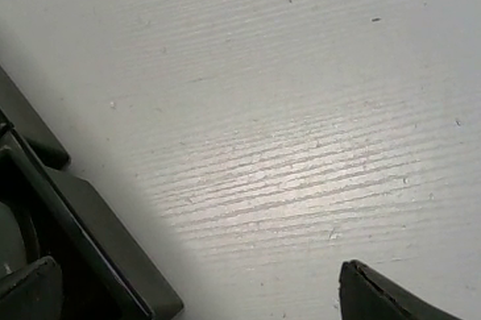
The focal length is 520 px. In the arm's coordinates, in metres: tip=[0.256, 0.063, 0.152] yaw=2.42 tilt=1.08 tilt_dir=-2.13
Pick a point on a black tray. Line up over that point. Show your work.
Black tray: at (117, 286)
Spot straight below the gripper: (286, 286)
Offset right in the picture ≈ -0.060 m
Offset up in the picture ≈ -0.002 m
Picture right, in the arm's axes = (cos(yaw), sin(yaw)) = (cos(2.42), sin(2.42)) = (-0.751, 0.661)
Picture up, in the arm's axes = (-sin(yaw), cos(yaw)) = (-0.661, -0.751)
Move = offset right × picture right + offset up × picture up = -0.060 × (-0.751, 0.661) + (-0.002) × (-0.661, -0.751) = (0.046, -0.038) m
Target = tip + move = (0.256, 0.063) + (0.046, -0.038) = (0.302, 0.025) m
Length of the move = √(0.046² + (-0.038)²) = 0.060 m
Lined up to begin with (within 0.02 m)? 0.060 ≥ 0.02, so no
